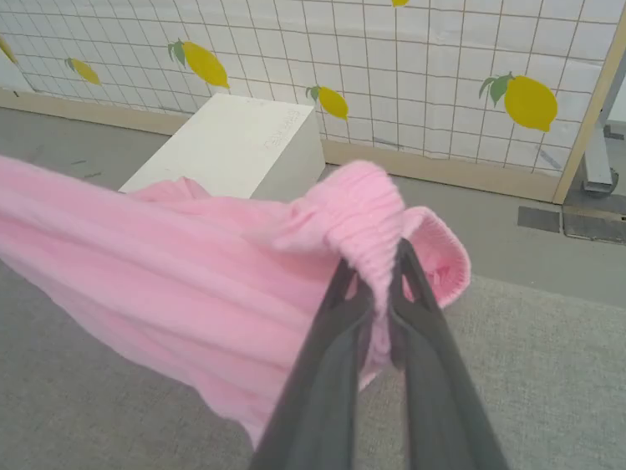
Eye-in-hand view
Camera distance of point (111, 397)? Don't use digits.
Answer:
twenty-one centimetres
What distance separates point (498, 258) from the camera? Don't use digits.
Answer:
sixty centimetres
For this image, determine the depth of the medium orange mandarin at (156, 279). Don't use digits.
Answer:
can't see any medium orange mandarin
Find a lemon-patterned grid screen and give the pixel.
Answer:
(348, 17)
